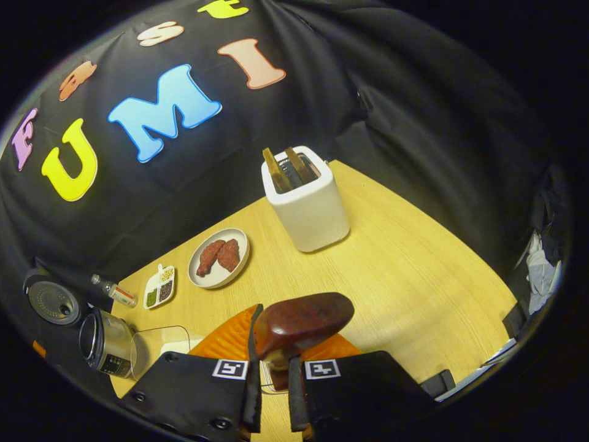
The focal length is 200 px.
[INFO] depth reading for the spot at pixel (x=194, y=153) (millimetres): 603
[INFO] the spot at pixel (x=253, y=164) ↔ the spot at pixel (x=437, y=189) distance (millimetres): 720
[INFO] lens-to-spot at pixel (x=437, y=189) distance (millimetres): 596
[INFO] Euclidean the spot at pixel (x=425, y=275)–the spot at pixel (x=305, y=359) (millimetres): 303
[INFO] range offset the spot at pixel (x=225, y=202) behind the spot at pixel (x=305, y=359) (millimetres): 669
